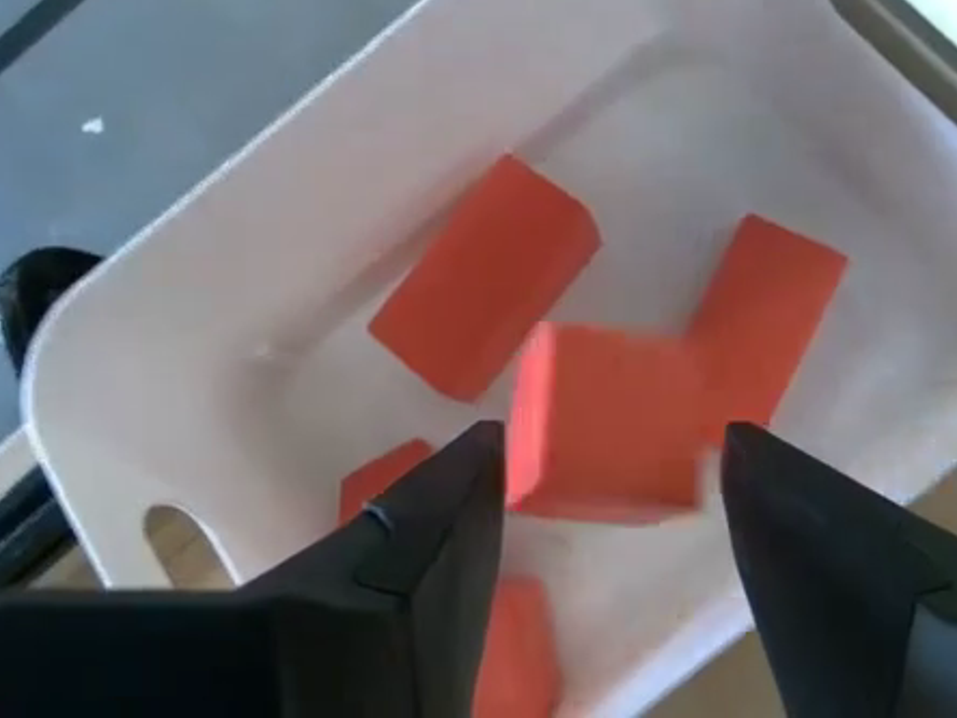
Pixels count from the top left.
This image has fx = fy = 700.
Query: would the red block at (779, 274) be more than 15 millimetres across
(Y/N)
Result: Y
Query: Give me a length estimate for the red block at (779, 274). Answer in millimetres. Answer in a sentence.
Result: The true length of the red block at (779, 274), not its pixel size, is 52 millimetres.
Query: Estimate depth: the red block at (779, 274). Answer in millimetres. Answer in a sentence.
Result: The scene depth at the red block at (779, 274) is 182 millimetres.
